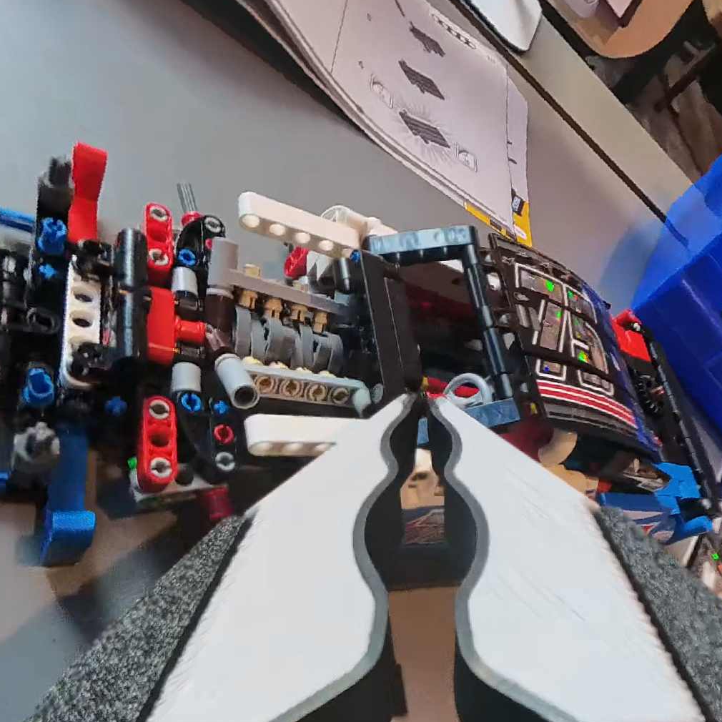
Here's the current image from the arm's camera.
Prompt: For this image, determine the depth of pixel (1, 241). Answer in inches. Round it. Write numbers in words.
Response: seven inches

Prompt: Depth-wise, pixel (272, 102) or pixel (247, 369): which comes first?
Response: pixel (247, 369)

Prompt: How much farther from the viewer is pixel (230, 560) than pixel (354, 688), in inches? Round it. Write numbers in words.
Response: one inch

